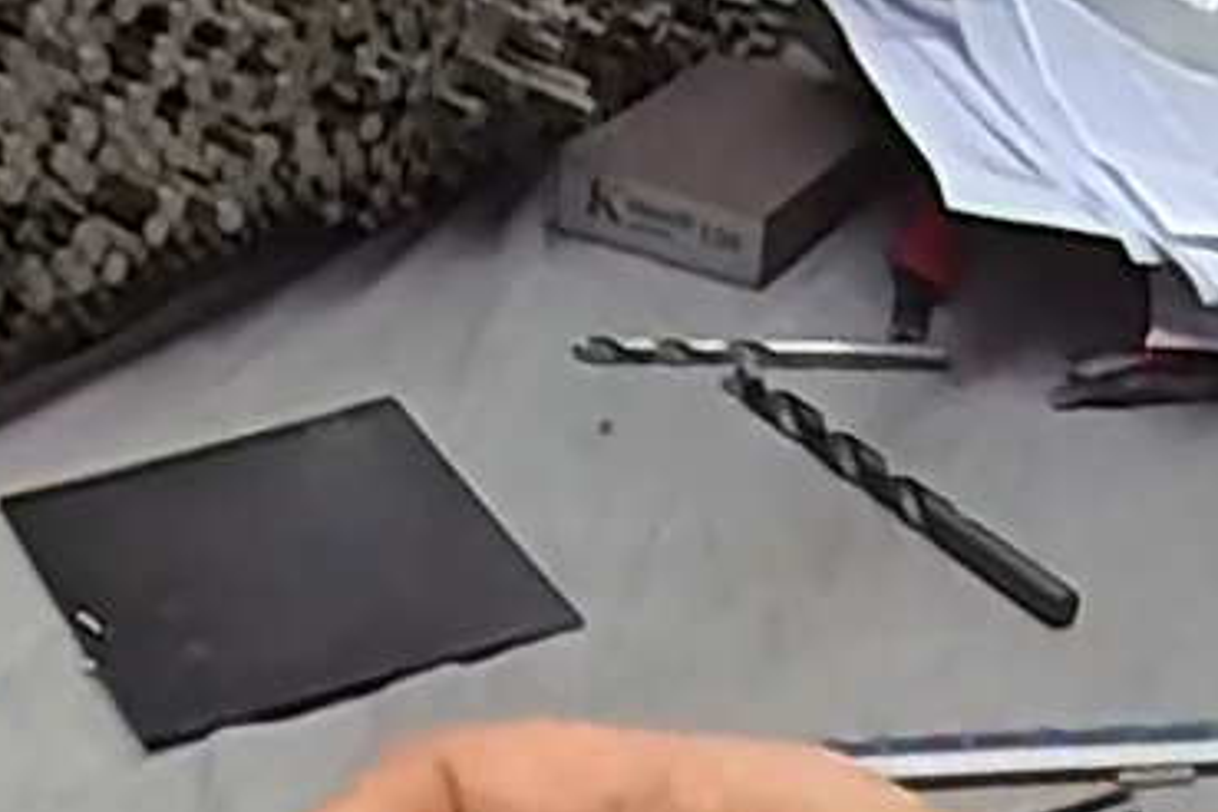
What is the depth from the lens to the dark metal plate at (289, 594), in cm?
47.9
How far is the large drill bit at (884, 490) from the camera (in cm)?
51.7
